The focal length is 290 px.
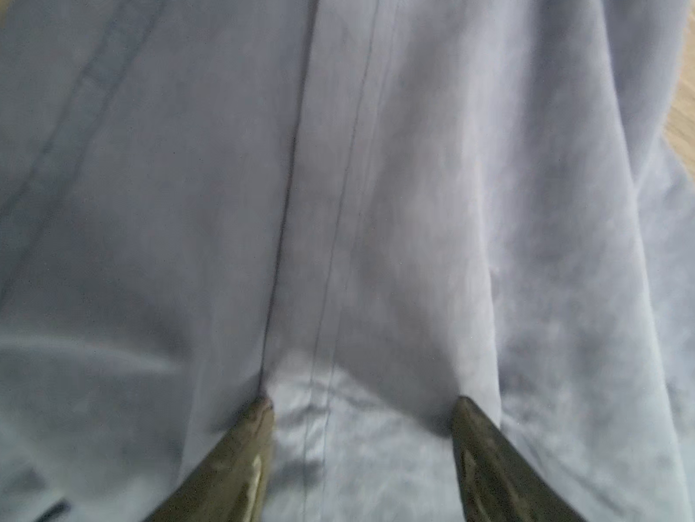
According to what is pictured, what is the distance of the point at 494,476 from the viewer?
0.07 meters

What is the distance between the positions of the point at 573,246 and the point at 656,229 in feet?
0.24

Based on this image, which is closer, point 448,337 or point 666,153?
point 448,337

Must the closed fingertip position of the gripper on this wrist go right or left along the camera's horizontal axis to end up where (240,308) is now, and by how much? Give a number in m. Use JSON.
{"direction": "left", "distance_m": 0.035}

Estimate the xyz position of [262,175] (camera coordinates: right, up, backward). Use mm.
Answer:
(-25, 24, -88)

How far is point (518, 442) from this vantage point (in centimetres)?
11.9

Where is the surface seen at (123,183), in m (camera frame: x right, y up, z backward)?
(-0.060, 0.020, -0.080)

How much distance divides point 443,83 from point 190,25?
72mm

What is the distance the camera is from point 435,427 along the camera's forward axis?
0.10 metres

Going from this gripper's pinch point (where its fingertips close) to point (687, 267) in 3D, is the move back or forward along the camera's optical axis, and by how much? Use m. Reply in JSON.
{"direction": "forward", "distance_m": 0.035}

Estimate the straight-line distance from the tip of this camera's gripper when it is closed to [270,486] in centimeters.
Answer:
3.5

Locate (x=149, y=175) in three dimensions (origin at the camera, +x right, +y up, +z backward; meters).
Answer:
(-0.054, 0.022, -0.081)

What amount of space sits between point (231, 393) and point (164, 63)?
0.09 meters

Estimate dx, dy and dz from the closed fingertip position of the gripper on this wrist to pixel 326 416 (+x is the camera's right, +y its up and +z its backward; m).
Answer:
(-0.010, -0.001, -0.003)

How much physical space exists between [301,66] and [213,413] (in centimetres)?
10.0

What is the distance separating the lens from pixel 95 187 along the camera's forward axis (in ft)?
0.26

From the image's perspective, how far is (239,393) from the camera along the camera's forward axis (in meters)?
0.09

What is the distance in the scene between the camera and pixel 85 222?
79 millimetres

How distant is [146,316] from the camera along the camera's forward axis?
8.4cm

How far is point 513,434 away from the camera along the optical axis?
11.9 centimetres

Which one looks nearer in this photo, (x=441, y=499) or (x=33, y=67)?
(x=33, y=67)

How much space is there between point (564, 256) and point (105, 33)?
5.80 inches

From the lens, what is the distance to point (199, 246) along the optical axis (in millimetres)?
85

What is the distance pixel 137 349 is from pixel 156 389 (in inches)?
0.48
